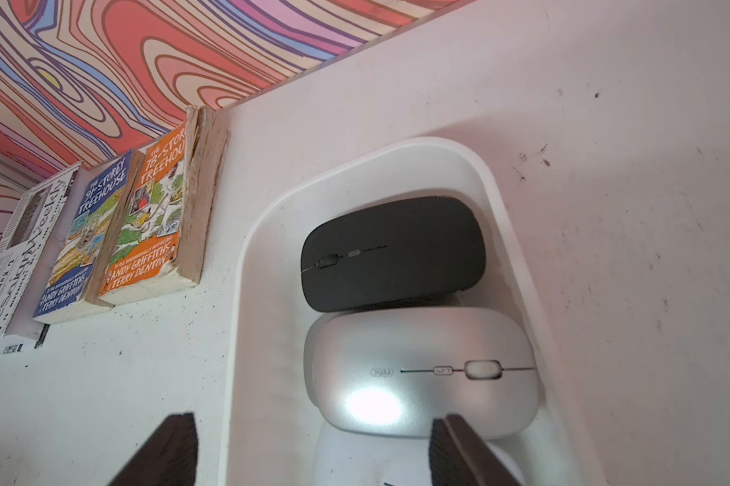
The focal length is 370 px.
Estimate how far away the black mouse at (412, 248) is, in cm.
22.3
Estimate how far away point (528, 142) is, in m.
0.256
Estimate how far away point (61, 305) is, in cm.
41.8
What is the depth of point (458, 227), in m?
0.211
